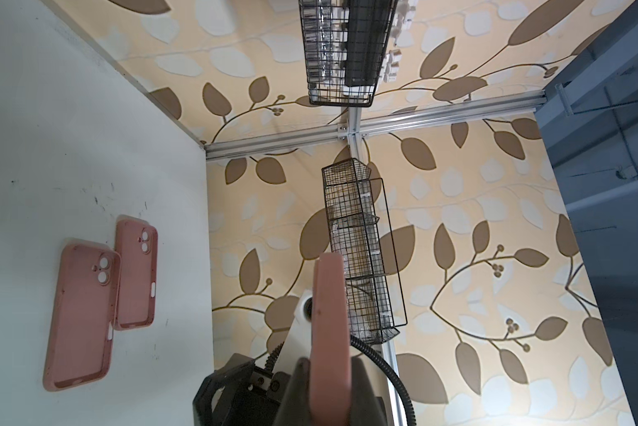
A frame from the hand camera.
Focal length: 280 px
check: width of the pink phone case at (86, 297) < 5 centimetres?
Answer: no
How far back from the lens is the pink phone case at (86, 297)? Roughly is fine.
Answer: 13 inches
